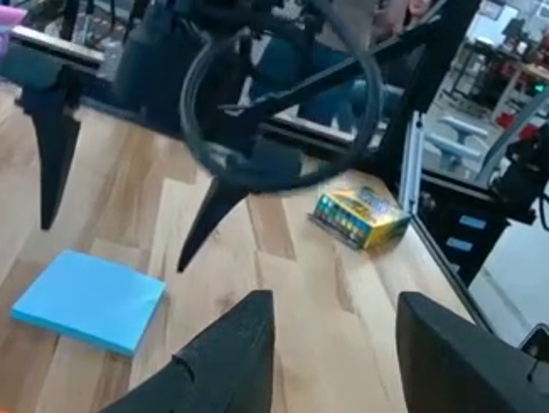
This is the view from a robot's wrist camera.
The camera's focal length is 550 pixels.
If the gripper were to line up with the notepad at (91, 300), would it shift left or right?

Left, I think.

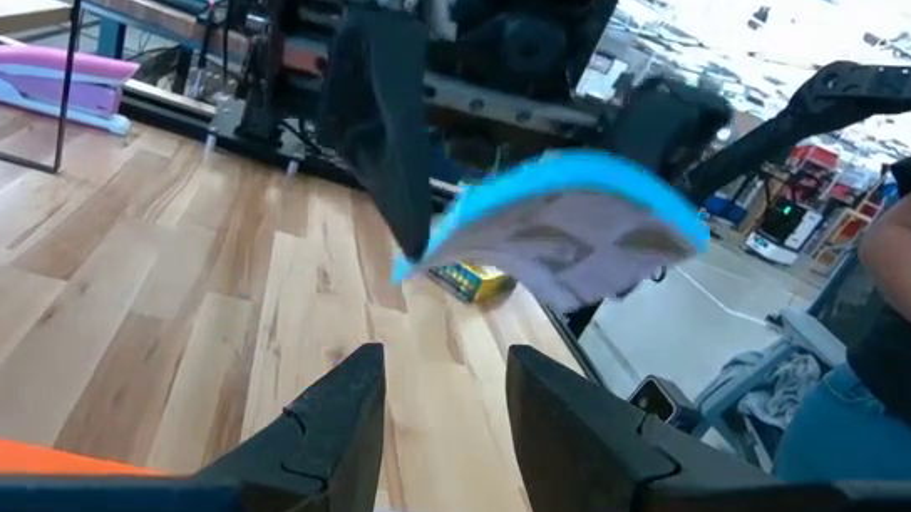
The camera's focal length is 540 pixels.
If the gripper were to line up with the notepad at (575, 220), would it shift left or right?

Right, I think.

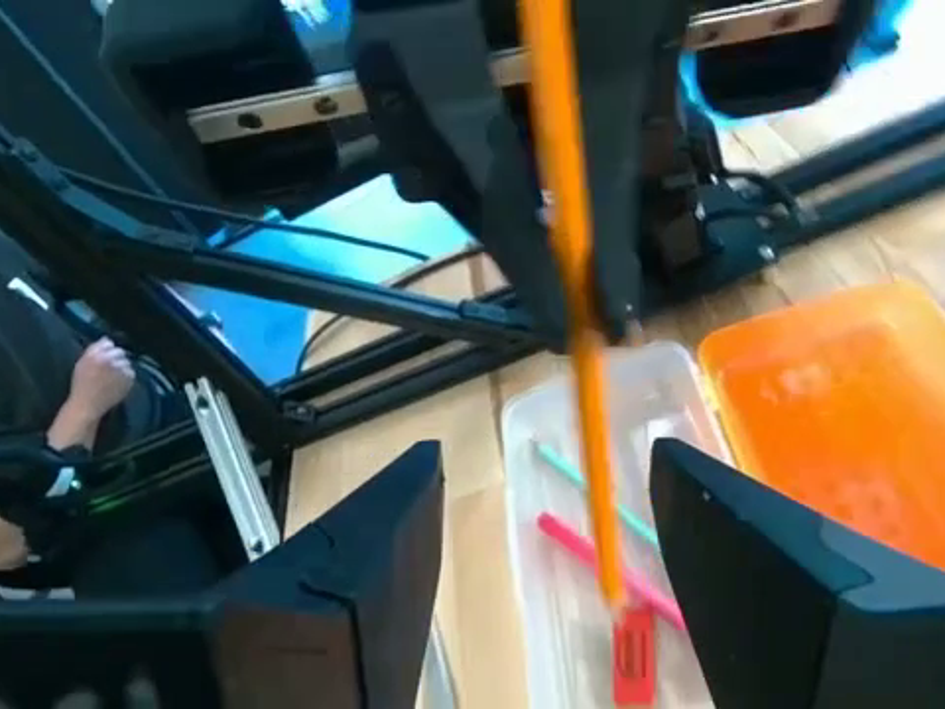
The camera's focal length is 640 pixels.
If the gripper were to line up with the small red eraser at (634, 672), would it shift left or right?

Right, I think.

